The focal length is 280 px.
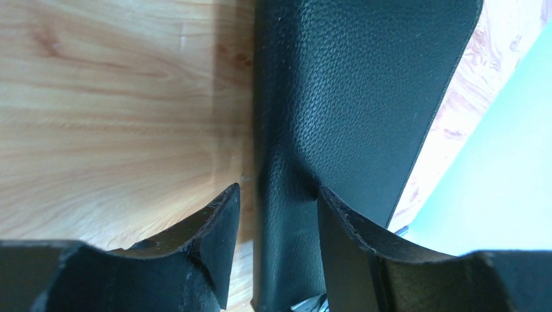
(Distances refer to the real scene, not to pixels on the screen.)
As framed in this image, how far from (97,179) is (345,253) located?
0.335ft

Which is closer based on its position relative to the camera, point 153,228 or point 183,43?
point 183,43

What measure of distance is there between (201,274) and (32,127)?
7.6 centimetres

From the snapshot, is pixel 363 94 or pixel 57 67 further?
pixel 363 94

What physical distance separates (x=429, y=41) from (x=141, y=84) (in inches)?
5.76

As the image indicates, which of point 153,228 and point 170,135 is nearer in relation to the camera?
point 170,135

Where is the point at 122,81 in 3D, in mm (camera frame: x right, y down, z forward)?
(-58, -28, 102)

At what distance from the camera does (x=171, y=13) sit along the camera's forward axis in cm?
10.1

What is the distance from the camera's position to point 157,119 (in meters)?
0.119

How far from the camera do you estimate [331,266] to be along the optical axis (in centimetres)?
10.5

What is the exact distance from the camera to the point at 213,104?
0.134 metres

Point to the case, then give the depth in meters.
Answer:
[364, 97], 0.144 meters

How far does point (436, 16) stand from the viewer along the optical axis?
147 millimetres

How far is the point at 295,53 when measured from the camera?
110mm

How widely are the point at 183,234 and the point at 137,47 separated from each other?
0.068 metres

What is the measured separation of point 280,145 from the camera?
0.129 m

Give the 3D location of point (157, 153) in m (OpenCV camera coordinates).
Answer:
(-0.056, -0.002, 0.128)

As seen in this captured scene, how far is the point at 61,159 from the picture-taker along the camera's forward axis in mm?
102
